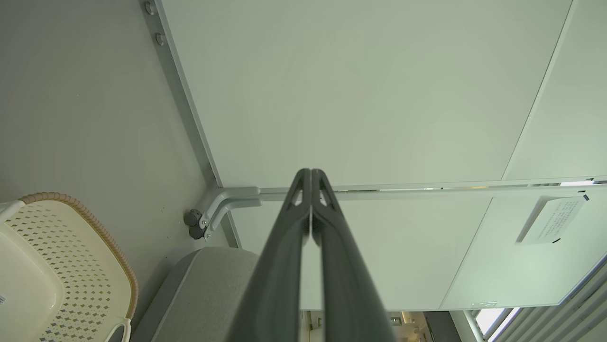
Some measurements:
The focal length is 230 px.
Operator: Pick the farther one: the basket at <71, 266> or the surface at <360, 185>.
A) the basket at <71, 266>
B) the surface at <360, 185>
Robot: B) the surface at <360, 185>
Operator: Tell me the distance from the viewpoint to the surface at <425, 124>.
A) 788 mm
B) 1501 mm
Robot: A) 788 mm
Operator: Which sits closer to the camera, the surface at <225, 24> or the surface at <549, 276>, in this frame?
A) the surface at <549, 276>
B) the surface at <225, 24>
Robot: B) the surface at <225, 24>
